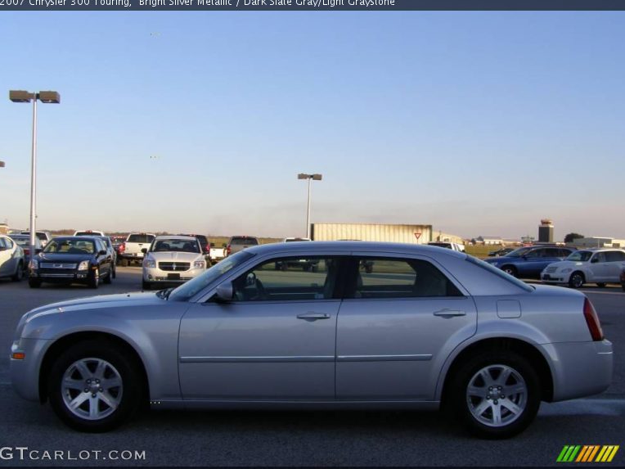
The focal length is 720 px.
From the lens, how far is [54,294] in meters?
18.4

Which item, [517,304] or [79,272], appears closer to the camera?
[517,304]

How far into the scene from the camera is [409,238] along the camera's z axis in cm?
4895

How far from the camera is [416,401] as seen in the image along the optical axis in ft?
18.5

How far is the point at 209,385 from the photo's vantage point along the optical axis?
555 centimetres

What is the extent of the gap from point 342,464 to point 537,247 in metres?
30.0

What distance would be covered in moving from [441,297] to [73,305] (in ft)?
9.96

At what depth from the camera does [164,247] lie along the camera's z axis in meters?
21.3

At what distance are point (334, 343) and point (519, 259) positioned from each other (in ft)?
93.2

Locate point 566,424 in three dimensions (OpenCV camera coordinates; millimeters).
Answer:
(2221, 1660, 6268)

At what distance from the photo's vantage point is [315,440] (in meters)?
5.60

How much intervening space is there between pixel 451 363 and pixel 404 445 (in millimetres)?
733

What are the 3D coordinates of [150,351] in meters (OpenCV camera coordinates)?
(-1.25, 0.91, 5.57)

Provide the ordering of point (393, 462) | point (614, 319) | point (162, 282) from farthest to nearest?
point (162, 282), point (614, 319), point (393, 462)

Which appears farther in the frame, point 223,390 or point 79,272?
point 79,272

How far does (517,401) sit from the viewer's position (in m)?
5.68

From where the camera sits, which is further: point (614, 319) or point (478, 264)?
point (614, 319)

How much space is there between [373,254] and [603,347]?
6.57ft

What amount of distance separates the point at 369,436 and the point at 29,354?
279cm

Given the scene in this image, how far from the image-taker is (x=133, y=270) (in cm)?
3351

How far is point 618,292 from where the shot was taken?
24653 mm

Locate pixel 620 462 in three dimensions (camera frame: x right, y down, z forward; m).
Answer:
(2.22, 1.64, 5.15)

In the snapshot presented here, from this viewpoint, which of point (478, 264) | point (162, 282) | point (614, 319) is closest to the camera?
point (478, 264)
